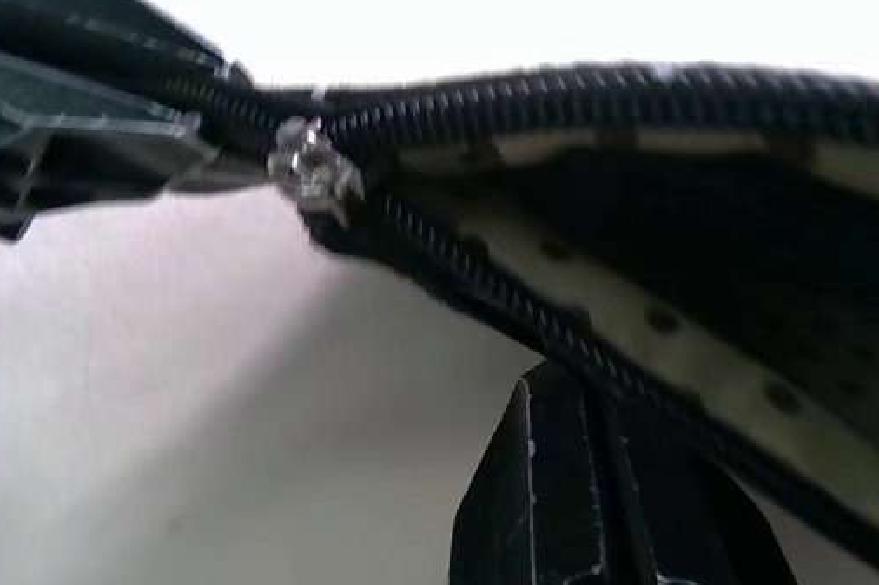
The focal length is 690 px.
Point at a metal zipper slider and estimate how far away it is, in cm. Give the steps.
Location: (310, 162)
Opposite edges: (279, 130), (348, 215)
Size in pixels = √((348 − 279)² + (215 − 130)²) = 109 px
Physical size ≈ 1.1 cm
Distance from the camera = focal length × physical size / size in pixels = 690 × 1.1 / 109 = 7.0 cm
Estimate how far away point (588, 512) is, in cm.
6.0
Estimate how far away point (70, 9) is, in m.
0.078
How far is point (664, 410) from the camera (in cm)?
6.2
